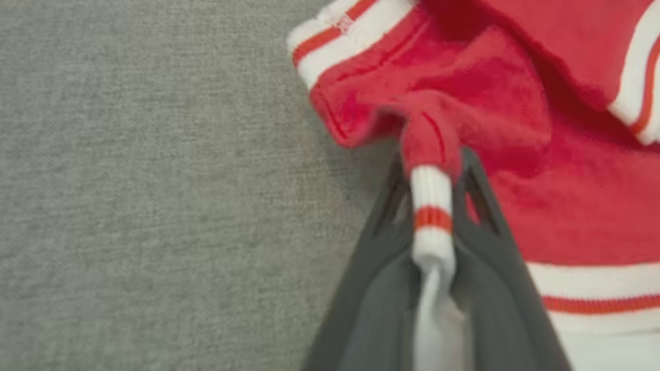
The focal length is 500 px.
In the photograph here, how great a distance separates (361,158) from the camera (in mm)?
135

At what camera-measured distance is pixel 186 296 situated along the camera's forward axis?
0.12 meters

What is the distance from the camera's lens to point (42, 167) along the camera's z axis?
0.14 meters

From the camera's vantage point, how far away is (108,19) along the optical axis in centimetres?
16.7

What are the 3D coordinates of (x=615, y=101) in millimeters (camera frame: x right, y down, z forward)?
(77, -23, 122)

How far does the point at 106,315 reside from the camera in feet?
0.38

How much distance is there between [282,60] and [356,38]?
34 mm

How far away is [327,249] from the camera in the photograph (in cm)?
12.2

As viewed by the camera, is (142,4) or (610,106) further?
(142,4)

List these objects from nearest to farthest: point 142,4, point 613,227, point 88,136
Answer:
point 613,227 → point 88,136 → point 142,4

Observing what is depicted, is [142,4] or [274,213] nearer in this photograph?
[274,213]

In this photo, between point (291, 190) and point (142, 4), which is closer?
point (291, 190)

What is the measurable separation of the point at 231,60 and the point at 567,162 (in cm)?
10.4

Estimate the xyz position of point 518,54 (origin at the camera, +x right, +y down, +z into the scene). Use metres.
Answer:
(0.050, -0.035, 0.125)

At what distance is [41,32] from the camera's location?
0.539ft

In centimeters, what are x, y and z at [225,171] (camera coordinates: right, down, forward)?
(-2.6, -0.4, 13.4)

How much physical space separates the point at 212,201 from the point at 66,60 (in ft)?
0.23

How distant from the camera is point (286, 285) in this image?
0.12m

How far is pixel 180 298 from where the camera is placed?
0.12 metres

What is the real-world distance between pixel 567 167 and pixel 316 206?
0.225ft

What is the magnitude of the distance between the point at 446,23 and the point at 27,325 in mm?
120

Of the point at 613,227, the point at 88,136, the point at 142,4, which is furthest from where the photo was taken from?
the point at 142,4

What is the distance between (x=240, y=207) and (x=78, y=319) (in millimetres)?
40
